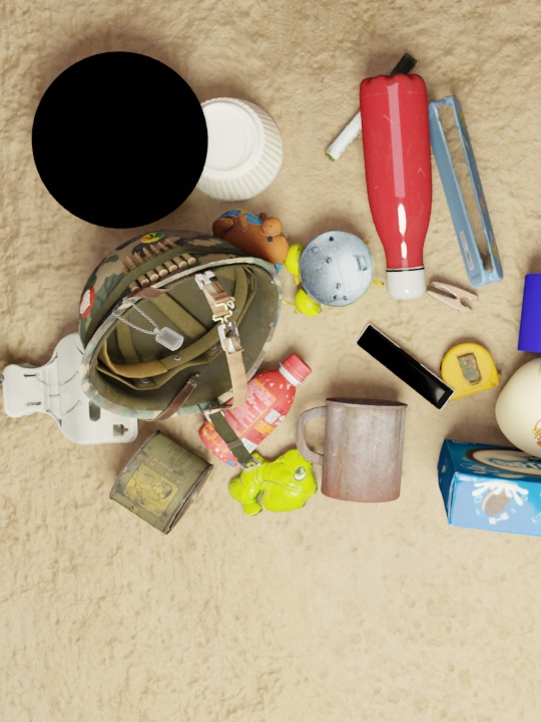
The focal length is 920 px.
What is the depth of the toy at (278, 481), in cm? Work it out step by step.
Edge pixels: (228, 485), (317, 485)
True span ≈ 9.9 cm
Apparent span = 317 - 228 = 89 px
Depth = focal length · true span / apparent span = 920 · 9.9 / 89 = 102.3 cm
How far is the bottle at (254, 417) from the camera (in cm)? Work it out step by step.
Edge pixels: (212, 453), (307, 364)
True span ≈ 14.4 cm
Apparent span = √((307 - 212)² + (453 - 364)²) = 130 px
Depth = focal length · true span / apparent span = 920 · 14.4 / 130 = 101.9 cm
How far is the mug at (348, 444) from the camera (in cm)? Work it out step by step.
Edge pixels: (295, 441), (404, 441)
True span ≈ 11.9 cm
Apparent span = 404 - 295 = 109 px
Depth = focal length · true span / apparent span = 920 · 11.9 / 109 = 100.4 cm
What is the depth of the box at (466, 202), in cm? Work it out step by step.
Edge pixels: (440, 99), (485, 285)
True span ≈ 20.9 cm
Apparent span = √((485 - 440)² + (285 - 99)²) = 191 px
Depth = focal length · true span / apparent span = 920 · 20.9 / 191 = 100.7 cm
